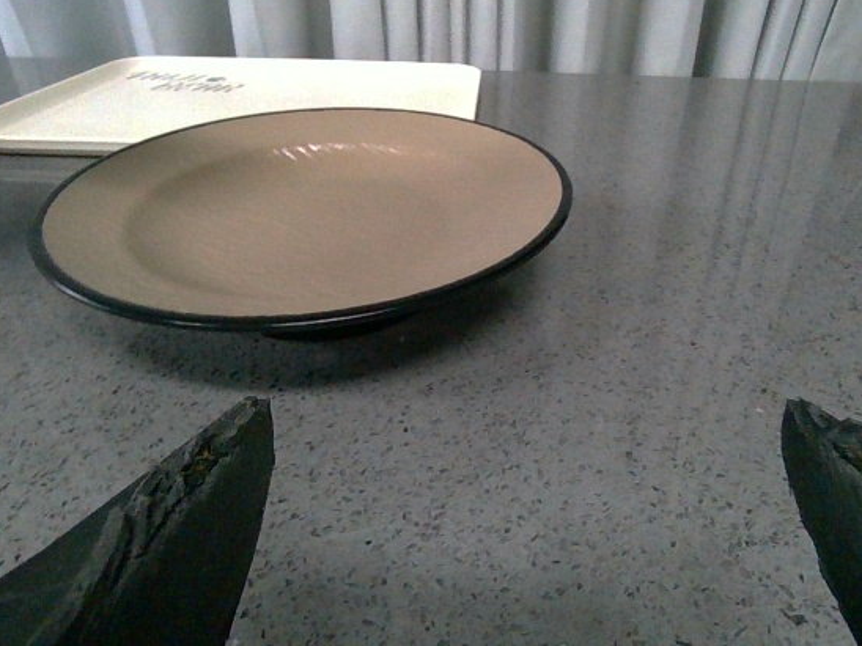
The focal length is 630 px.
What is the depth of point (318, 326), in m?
0.18
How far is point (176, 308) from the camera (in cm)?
19.0
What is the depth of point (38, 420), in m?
0.21
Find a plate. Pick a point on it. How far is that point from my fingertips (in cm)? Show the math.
Where the fingertips would meet: at (512, 417), depth ≈ 10.0 cm
Plate: at (305, 206), depth ≈ 32.3 cm
Ahead = object depth - fingertip depth = 32.3 - 10.0 = 22.3 cm
Right of the fingertips ≈ -8.9 cm
Down from the fingertips ≈ -5.8 cm
Total distance = √(ahead² + right² + down²) = √(22.3² + (-8.9)² + (-5.8)²) = 24.7 cm
